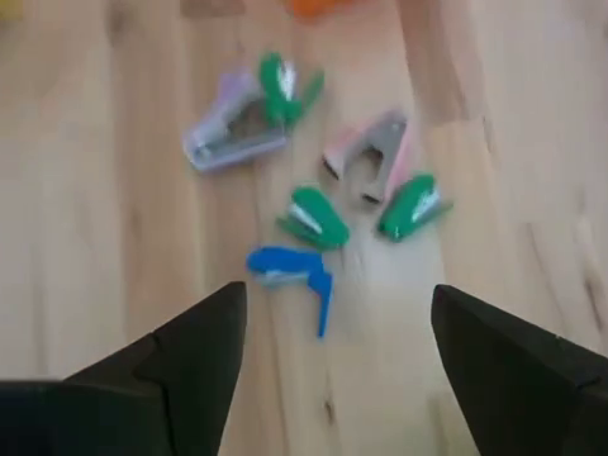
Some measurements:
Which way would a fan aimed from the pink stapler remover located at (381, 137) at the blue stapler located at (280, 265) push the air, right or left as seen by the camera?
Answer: left
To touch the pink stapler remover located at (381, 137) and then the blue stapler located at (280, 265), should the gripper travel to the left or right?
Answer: left
